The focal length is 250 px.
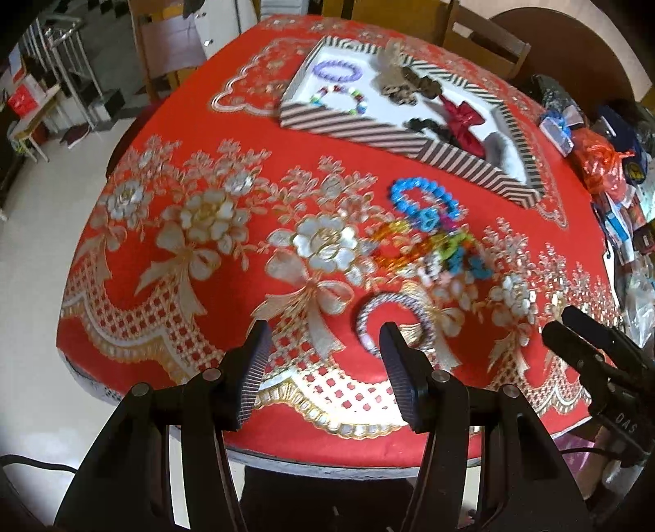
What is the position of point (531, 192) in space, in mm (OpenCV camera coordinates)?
(248, -90, 217)

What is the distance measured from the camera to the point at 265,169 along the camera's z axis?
0.21 m

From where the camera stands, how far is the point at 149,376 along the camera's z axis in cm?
14.6

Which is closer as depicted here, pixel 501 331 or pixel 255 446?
pixel 255 446

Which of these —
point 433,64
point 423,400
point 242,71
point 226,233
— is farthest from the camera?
point 433,64

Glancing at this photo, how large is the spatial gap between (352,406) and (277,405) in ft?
0.17

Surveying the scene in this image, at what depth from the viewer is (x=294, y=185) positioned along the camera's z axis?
21.2 cm

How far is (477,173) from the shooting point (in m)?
0.23

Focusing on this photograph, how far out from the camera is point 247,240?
0.19 metres

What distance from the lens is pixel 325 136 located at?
0.775 feet

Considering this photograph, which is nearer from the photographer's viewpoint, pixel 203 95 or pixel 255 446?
pixel 255 446

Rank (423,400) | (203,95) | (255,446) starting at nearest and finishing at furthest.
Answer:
1. (423,400)
2. (255,446)
3. (203,95)

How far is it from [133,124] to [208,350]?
96.9 centimetres

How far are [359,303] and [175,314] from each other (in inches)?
5.54

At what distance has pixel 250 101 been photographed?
0.806 ft

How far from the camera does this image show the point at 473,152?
25.3 centimetres

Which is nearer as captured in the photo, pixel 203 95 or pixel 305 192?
pixel 305 192

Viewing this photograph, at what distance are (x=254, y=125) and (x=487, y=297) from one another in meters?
0.29

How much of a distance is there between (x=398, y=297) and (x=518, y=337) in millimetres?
150

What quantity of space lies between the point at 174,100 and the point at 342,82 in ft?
0.76

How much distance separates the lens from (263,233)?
194 millimetres

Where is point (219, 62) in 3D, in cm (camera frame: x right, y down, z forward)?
(-16.9, -32.9, 27.9)

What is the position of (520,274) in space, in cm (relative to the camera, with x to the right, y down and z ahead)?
(21.7, 0.8, 21.7)
